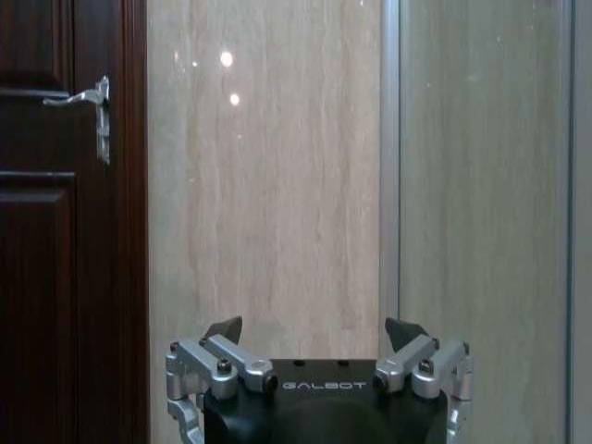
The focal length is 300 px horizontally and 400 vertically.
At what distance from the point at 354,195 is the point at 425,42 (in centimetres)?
31.8

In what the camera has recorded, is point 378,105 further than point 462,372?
Yes

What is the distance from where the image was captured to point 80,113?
2.328 ft

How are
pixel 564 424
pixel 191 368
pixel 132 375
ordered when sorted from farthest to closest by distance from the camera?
pixel 132 375, pixel 564 424, pixel 191 368

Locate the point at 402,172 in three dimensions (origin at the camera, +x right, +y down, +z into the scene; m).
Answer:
(0.243, -0.098, 0.701)

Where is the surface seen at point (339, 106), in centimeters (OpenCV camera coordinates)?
(9.7, -21.3, 70.4)

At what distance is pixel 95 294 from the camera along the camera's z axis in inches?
28.55

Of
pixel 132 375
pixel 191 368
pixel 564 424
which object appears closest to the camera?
pixel 191 368

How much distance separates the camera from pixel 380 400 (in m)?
0.13

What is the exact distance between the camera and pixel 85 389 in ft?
2.40

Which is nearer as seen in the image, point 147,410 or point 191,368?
point 191,368

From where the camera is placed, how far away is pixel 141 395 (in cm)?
63.3

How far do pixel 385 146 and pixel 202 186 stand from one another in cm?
42.6

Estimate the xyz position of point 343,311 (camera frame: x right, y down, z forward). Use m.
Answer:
(0.108, 0.147, 0.719)

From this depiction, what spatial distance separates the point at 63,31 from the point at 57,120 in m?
0.15

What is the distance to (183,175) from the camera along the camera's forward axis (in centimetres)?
65.1

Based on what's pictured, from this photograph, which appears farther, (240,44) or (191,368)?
(240,44)

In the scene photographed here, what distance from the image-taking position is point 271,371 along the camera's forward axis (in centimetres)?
13.7

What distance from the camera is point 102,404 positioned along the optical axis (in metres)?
0.74

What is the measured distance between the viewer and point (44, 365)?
28.18 inches

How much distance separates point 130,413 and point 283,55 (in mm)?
664

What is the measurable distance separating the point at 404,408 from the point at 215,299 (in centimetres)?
59.3

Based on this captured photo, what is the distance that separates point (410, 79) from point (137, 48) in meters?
0.59
